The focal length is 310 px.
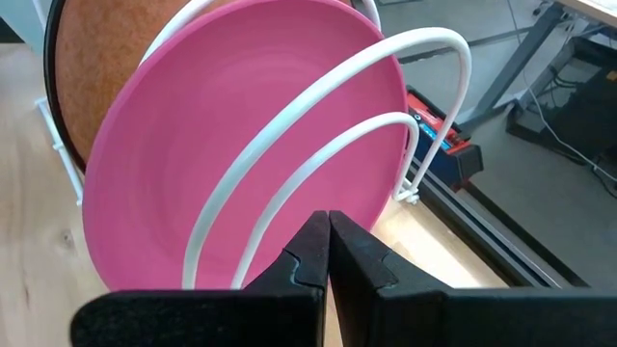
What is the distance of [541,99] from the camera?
1758mm

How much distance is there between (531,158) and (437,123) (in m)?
0.982

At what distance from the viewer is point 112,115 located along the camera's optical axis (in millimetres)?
109

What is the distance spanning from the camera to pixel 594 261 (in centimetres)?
134.4

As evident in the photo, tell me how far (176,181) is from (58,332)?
0.460 feet

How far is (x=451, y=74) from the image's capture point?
2197mm

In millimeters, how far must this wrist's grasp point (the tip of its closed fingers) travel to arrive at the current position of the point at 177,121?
80

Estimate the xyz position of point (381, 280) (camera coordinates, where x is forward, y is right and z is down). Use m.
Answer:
(0.061, 0.015, 0.021)

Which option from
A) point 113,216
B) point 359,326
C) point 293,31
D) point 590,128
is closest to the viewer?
point 359,326

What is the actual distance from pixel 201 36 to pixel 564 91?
2.118m

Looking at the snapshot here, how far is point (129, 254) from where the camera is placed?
0.448 ft

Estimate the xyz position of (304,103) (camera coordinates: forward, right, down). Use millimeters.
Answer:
(99, -1, -21)

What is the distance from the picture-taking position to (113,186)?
12.0cm

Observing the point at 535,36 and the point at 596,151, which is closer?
the point at 535,36

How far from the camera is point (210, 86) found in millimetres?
137

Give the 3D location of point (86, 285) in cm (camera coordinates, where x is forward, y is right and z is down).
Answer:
(21.1, -15.0, 7.8)

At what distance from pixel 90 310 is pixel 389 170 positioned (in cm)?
20.5

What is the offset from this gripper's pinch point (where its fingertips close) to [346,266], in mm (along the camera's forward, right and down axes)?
(-32, -1, 5)

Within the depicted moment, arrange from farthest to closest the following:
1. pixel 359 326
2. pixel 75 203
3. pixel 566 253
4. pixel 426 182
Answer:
pixel 566 253 > pixel 426 182 > pixel 75 203 > pixel 359 326

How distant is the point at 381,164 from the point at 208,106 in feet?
0.411

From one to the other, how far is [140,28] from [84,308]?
0.160 m

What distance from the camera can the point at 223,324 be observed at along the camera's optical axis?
34 mm

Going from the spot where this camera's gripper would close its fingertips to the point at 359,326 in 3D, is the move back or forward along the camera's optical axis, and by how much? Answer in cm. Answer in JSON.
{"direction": "back", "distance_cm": 4.0}

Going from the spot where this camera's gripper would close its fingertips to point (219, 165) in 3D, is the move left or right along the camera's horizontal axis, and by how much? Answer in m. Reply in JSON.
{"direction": "left", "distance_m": 0.054}

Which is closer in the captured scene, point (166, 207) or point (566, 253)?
point (166, 207)

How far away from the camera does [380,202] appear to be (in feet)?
0.755

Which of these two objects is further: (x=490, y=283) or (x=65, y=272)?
(x=490, y=283)
